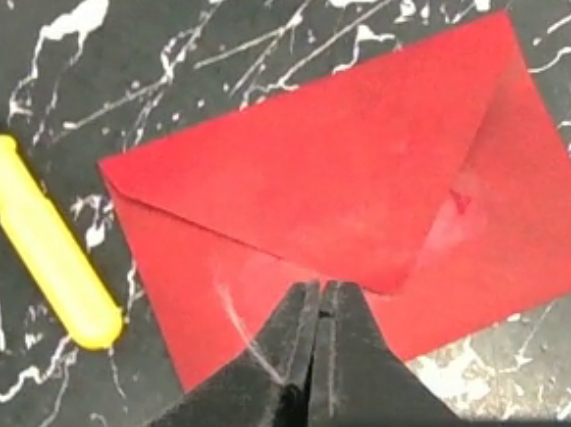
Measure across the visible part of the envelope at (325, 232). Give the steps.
Physical size ≈ 16.3 cm
Edge pixels: (150, 299), (561, 144)
Apparent size = √((561 − 150)² + (299 − 144)²) = 439 px
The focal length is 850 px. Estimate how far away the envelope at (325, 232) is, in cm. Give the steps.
Distance = focal length × physical size / apparent size = 850 × 16.3 / 439 = 31.6 cm
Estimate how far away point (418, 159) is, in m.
0.318
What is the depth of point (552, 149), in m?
0.325
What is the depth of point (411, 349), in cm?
30.5
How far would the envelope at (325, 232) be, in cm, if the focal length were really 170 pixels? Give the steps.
Distance = focal length × physical size / apparent size = 170 × 16.3 / 439 = 6.3 cm
